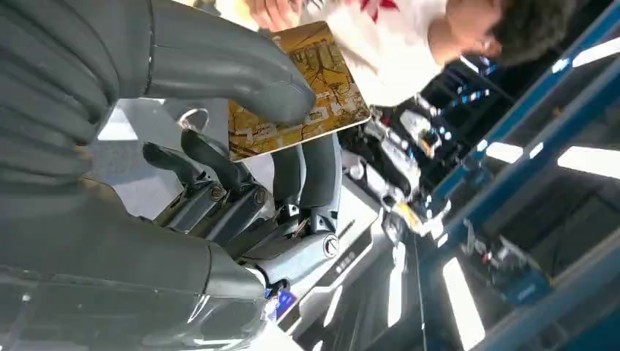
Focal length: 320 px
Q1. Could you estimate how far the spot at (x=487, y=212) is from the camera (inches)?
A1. 155.3 in.

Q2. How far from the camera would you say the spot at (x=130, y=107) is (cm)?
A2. 158.1 cm.

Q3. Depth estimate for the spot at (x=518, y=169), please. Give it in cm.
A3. 372.7 cm.

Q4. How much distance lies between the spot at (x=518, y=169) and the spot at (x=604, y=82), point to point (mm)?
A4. 1201 mm.

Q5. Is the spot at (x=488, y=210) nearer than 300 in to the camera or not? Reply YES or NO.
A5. YES.

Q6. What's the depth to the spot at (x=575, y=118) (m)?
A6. 3.490 m.

